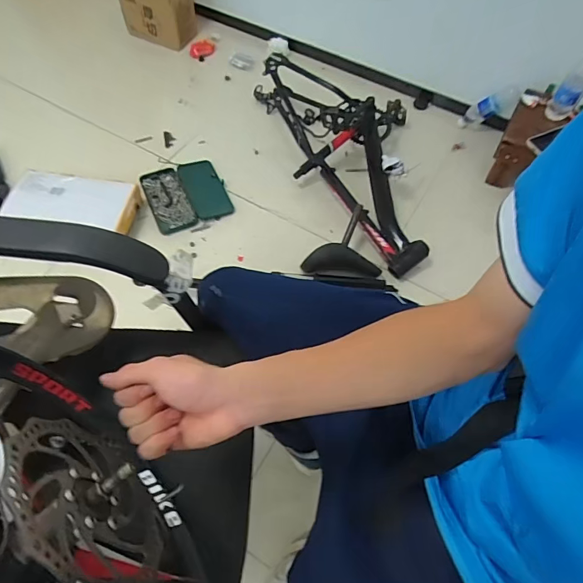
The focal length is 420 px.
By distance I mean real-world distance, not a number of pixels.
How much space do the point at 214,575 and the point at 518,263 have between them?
0.478 meters

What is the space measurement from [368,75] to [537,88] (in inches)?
23.53

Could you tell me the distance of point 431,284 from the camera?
1242 mm

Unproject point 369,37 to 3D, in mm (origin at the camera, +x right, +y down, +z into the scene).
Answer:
(253, -829, 1375)

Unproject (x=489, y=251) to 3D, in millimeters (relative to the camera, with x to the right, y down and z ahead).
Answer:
(630, -126, 1345)

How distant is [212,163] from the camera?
1412 millimetres

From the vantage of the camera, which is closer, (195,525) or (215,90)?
(195,525)

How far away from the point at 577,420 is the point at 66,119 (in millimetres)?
1749

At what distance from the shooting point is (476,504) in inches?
15.95

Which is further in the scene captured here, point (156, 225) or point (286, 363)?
point (156, 225)

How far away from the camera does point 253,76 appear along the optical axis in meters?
1.589

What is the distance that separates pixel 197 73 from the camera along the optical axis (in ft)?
5.345

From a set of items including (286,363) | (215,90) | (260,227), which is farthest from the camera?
(215,90)

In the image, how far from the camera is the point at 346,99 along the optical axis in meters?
1.387

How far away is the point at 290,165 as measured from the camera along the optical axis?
1404 mm

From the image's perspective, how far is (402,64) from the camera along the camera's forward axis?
145.3cm

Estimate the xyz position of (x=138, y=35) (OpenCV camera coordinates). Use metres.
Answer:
(-0.619, -1.032, 1.691)

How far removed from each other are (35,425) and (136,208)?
1.010m

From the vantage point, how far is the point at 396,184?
141.4 centimetres

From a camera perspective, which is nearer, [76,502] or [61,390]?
[76,502]

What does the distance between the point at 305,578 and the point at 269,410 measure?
284 millimetres

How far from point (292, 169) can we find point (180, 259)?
943mm

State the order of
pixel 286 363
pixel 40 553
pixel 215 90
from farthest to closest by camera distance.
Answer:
pixel 215 90, pixel 286 363, pixel 40 553
